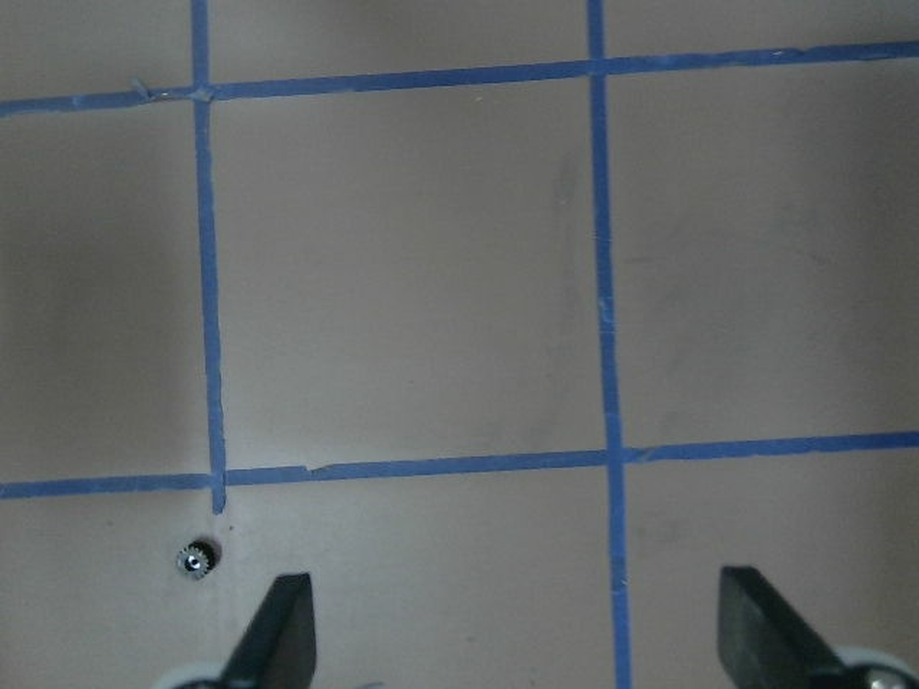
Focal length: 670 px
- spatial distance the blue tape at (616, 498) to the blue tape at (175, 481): 27.4 cm
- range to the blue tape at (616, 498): 41.3 cm
